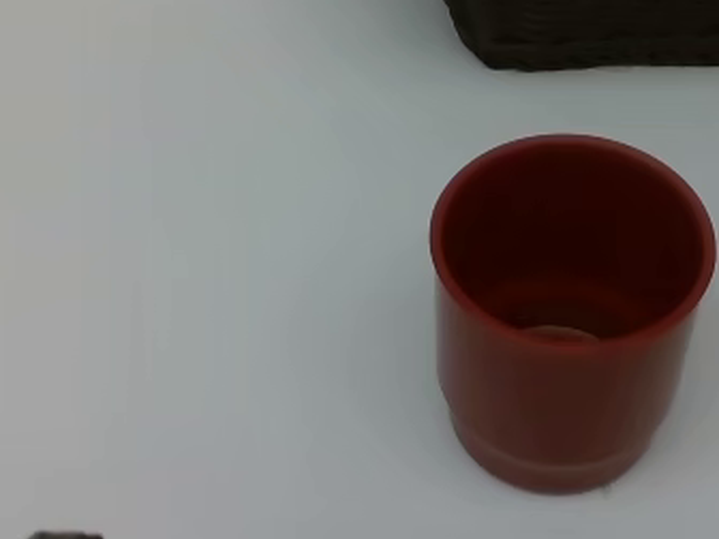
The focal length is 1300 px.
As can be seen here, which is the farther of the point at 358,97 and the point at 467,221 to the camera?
the point at 358,97

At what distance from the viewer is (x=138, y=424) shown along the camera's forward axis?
0.430m

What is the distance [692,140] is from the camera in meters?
0.503

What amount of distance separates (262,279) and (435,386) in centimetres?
7.6

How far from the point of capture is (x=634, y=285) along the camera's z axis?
1.356 ft

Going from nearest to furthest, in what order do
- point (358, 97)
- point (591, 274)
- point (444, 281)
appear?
point (444, 281) → point (591, 274) → point (358, 97)

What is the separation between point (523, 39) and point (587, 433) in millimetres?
194

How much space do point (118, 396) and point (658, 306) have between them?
17.8 cm

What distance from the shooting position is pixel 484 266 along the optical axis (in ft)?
1.343

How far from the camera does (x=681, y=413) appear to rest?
16.73 inches

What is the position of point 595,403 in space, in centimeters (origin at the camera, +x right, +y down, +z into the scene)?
(6.6, 3.8, 36.2)

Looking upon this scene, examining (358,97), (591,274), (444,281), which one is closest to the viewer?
(444,281)

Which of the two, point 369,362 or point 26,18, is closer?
point 369,362

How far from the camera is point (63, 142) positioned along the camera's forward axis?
1.671ft

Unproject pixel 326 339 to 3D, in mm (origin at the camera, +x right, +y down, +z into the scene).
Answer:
(-11, 24, 448)

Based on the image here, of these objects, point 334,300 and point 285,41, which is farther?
point 285,41

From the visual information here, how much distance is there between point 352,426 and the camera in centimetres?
42.7

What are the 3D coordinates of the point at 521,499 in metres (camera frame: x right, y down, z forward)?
(0.051, 0.072, 0.409)

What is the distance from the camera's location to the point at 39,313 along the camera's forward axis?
0.458m

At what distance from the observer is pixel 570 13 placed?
499 mm

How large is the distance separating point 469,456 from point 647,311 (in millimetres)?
74

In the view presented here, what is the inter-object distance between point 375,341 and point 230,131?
0.116m

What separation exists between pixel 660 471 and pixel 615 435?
0.130ft
